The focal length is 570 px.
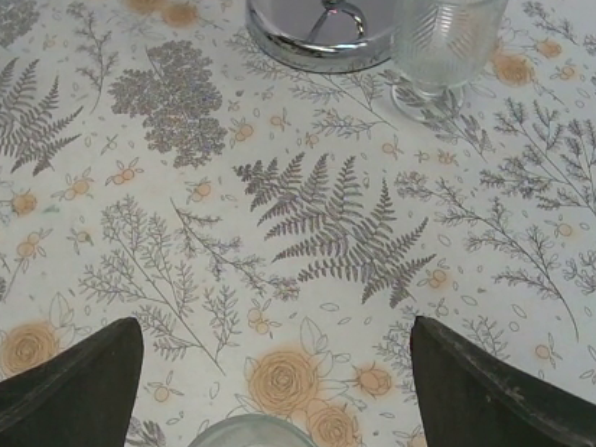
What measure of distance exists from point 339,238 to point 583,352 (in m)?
0.169

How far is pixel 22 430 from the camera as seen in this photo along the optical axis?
0.261ft

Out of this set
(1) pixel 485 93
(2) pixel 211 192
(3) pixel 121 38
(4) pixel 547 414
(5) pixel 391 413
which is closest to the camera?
(4) pixel 547 414

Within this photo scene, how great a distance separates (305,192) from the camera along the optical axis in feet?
1.351

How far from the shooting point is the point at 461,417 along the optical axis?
0.357 feet

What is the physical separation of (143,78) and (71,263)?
16.9cm

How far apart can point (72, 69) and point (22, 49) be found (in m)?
0.057

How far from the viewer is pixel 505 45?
1.536ft

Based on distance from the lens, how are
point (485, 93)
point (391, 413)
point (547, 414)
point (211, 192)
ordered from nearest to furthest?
point (547, 414) < point (391, 413) < point (211, 192) < point (485, 93)

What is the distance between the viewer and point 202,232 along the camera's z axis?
1.313 ft

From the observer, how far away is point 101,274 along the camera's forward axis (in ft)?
1.275

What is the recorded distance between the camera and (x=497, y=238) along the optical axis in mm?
388

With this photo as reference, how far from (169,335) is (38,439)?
11.34 inches

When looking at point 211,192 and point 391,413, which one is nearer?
point 391,413

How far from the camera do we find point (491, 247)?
38.5 cm

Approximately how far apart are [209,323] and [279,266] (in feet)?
0.199

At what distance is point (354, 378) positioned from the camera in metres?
0.348

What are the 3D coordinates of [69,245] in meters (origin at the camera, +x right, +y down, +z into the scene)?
(-0.163, 0.016, 0.400)

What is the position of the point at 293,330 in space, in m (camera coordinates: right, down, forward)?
(-0.003, 0.070, 0.364)

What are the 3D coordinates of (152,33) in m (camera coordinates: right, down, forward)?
(-0.126, -0.163, 0.493)

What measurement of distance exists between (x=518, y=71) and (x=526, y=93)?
0.073 feet

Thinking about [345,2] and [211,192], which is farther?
[345,2]

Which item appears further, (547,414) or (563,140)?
(563,140)
